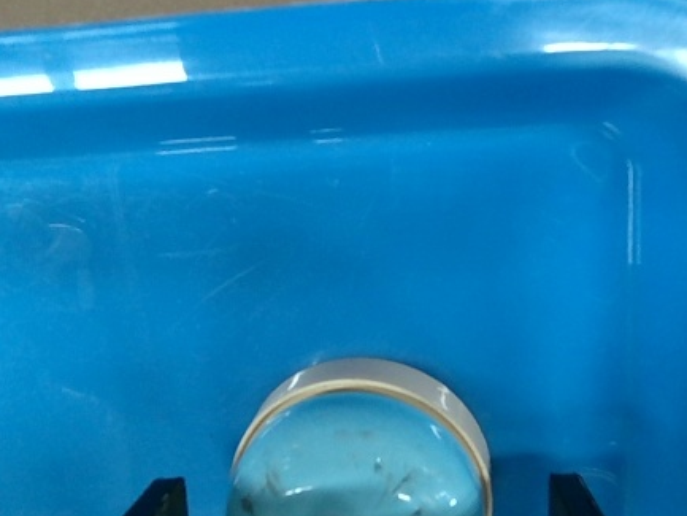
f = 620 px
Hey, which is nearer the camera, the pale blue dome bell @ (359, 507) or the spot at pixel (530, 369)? The pale blue dome bell @ (359, 507)
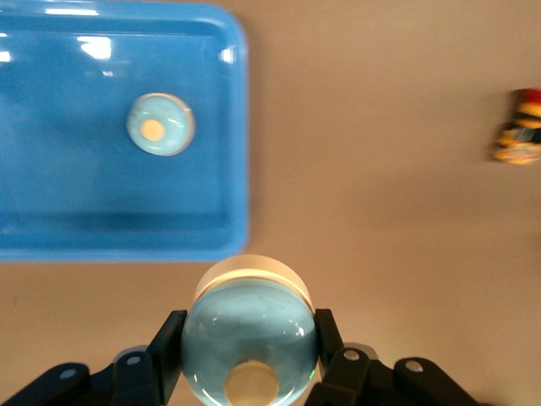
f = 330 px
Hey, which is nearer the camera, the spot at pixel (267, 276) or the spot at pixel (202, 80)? The spot at pixel (267, 276)
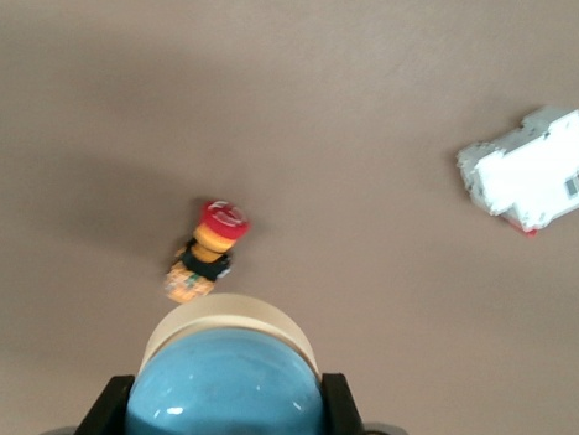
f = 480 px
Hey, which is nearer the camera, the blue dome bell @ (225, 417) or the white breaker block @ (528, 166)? The blue dome bell
